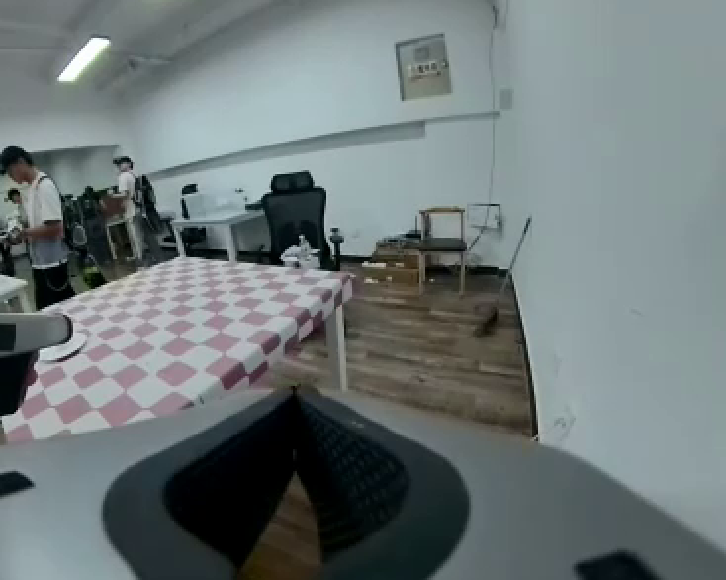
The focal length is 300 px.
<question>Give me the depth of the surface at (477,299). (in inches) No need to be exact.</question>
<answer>95 in</answer>
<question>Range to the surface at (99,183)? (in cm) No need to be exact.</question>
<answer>366 cm</answer>
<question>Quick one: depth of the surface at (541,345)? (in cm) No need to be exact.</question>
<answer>139 cm</answer>
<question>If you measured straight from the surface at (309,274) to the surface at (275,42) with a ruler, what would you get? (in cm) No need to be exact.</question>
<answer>300 cm</answer>
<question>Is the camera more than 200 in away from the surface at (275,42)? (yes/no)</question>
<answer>no</answer>
